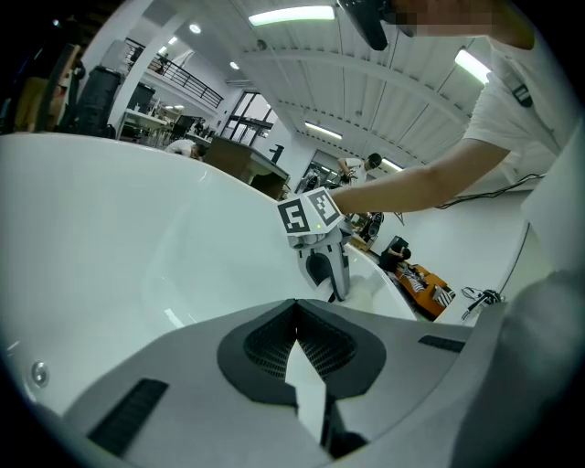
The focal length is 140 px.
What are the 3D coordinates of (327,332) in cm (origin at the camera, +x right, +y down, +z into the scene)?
(2.0, 5.7, 6.8)

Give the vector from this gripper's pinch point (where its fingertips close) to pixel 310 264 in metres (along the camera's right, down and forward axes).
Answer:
(0.025, 0.006, 0.151)

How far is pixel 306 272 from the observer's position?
0.878 feet

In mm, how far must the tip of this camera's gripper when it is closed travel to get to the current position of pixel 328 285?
147

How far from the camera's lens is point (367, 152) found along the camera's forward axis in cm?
394.5

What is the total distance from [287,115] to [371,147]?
308.5 cm

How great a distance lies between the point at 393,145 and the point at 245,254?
4.321 m

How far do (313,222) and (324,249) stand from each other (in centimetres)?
5.9

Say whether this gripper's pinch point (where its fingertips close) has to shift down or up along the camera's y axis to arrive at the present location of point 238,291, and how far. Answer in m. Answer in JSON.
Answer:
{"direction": "down", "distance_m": 0.128}

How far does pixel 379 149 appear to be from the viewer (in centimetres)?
334.1

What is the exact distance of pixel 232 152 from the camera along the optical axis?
88.1cm

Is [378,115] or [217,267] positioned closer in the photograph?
[217,267]

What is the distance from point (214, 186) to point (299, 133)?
613.5 centimetres

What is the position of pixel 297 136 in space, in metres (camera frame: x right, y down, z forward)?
(0.174, -4.059, 5.085)

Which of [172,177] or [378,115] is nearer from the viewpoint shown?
[172,177]

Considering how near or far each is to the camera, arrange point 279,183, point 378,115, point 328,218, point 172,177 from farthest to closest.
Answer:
point 378,115 > point 279,183 > point 172,177 > point 328,218

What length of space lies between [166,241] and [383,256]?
3.876 metres

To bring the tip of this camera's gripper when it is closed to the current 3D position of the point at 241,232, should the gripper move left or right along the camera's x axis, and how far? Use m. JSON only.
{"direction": "left", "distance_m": 0.164}

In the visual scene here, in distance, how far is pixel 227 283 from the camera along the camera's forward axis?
1.320ft

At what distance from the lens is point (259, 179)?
4.986 ft

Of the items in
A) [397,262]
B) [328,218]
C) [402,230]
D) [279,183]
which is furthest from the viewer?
[402,230]

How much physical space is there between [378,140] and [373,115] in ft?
3.120

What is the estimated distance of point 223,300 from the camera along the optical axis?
0.397 metres

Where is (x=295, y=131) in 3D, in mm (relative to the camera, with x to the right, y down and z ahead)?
(98, -4295, 5013)

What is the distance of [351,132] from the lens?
11.061 ft

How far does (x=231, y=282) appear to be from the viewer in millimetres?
402

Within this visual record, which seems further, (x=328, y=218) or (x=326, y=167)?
(x=326, y=167)
